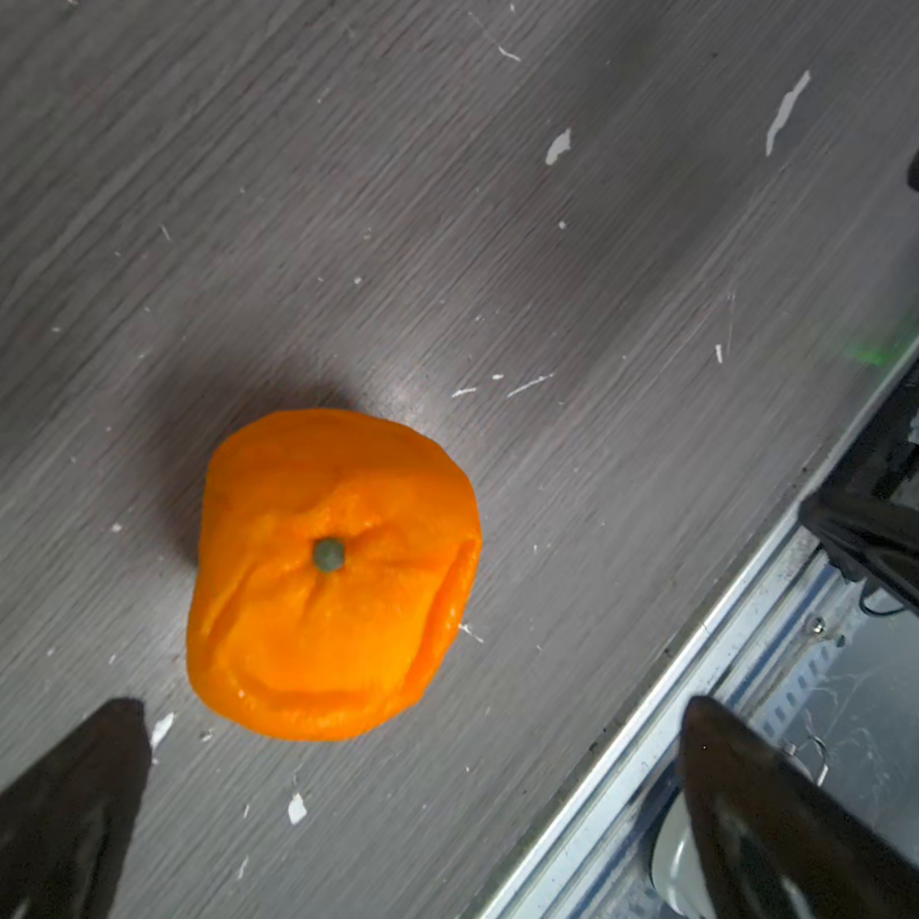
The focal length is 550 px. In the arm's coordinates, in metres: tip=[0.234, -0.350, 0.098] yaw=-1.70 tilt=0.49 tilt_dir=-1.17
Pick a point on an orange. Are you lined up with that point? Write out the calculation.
Orange: pixel (344, 533)
Spot straight below the gripper: (355, 659)
Offset right in the picture ≈ -0.001 m
Offset up in the picture ≈ 0.025 m
Picture right, in the arm's axes = (cos(yaw), sin(yaw)) = (cos(-1.70), sin(-1.70)) = (-0.129, -0.992)
Picture up, in the arm's axes = (-sin(yaw), cos(yaw)) = (0.992, -0.129)
Move = offset right × picture right + offset up × picture up = -0.001 × (-0.129, -0.992) + 0.025 × (0.992, -0.129) = (0.025, -0.002) m
Target = tip + move = (0.234, -0.350) + (0.025, -0.002) = (0.259, -0.352) m
Distance to move = √(0.025² + (-0.002)²) = 0.025 m
Lined up (within 0.02 m)? 0.025 ≥ 0.02, so no
